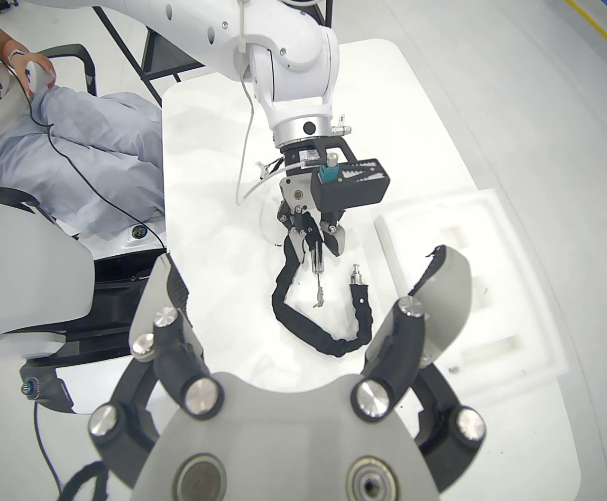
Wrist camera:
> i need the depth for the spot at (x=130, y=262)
71.4 cm
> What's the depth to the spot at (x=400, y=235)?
36.4 cm
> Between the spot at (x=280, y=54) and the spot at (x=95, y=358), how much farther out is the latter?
42.9 cm
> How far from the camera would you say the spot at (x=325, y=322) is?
37.1 cm
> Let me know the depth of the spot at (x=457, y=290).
7.9 cm
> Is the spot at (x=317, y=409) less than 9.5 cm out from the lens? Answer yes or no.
yes
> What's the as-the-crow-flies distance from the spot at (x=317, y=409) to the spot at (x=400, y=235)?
35.3 cm
